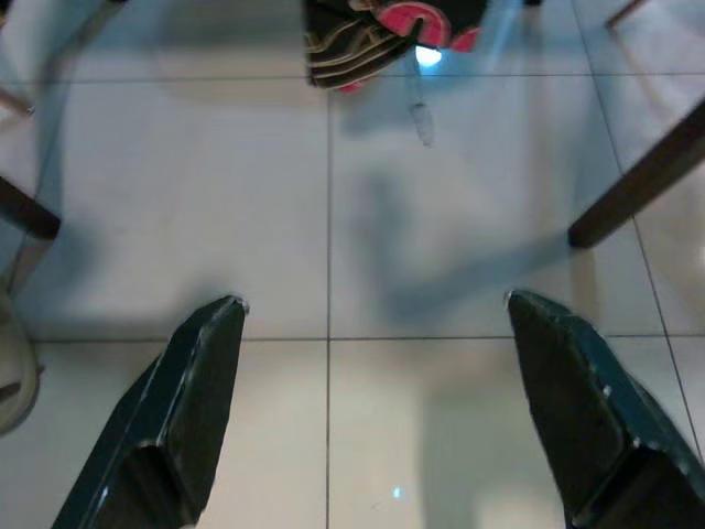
closest to lens, the spot at pixel column 670, row 433 or the spot at pixel column 394, row 198 - the spot at pixel column 670, row 433
the spot at pixel column 77, row 298 depth - 32.3 inches
line length the spot at pixel column 546, row 181 to the spot at pixel column 394, row 198 - 11.8 inches
